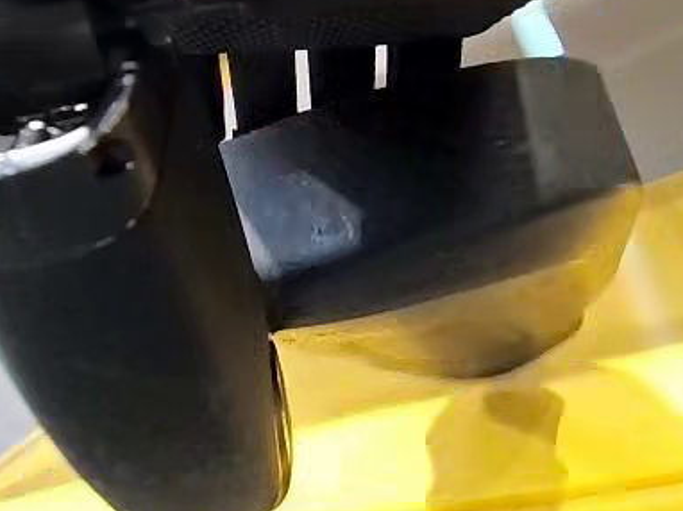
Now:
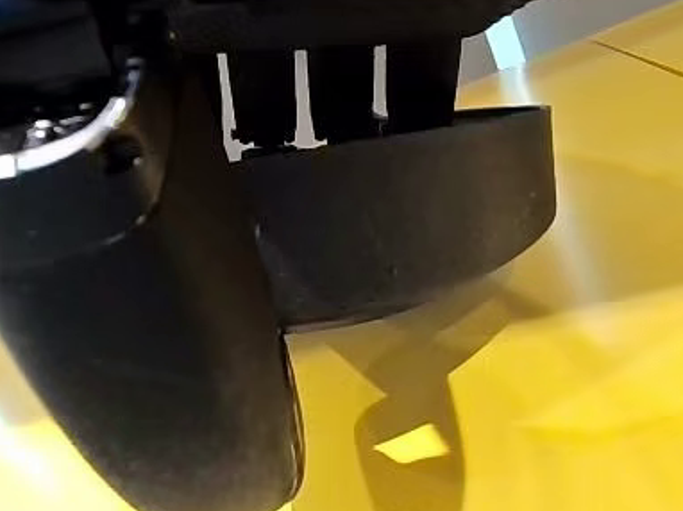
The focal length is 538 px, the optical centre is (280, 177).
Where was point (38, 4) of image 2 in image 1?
on the gripper
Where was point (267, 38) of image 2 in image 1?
on the gripper
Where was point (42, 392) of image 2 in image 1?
on the gripper
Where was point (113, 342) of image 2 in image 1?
on the gripper
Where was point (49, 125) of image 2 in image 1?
on the gripper
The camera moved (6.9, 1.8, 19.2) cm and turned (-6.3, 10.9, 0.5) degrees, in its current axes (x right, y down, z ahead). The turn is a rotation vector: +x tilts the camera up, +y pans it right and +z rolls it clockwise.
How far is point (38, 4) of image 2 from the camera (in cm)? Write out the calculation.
Match in image 1: it moves with the camera, so can't triangulate
Depth ≈ 5.4 cm
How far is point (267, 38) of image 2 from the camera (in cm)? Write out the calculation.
Match in image 1: it moves with the camera, so can't triangulate
Depth ≈ 7.4 cm
